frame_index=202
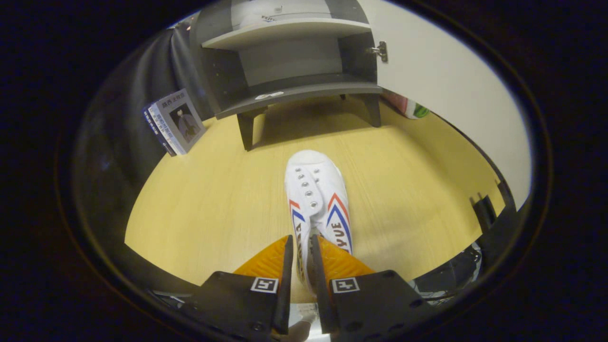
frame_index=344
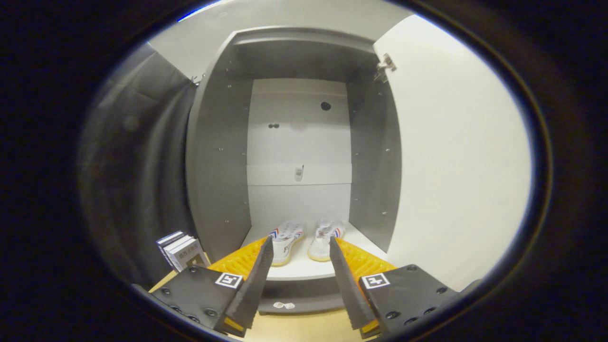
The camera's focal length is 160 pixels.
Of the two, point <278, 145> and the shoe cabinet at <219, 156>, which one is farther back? point <278, 145>
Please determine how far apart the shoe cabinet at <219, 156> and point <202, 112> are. around 10.8 cm
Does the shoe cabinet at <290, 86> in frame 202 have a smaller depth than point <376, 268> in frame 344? no
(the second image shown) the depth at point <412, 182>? around 23.0 cm
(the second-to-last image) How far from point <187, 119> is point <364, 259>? around 68.6 cm
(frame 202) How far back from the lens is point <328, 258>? around 10.3 cm
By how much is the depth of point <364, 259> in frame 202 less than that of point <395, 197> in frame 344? 10.7 cm
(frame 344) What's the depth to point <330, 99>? around 50.6 cm
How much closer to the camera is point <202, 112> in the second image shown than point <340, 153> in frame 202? 13.7 cm
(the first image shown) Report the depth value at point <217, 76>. around 21.7 cm
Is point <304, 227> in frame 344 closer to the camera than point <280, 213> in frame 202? no
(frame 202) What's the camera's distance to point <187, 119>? around 40.9 cm
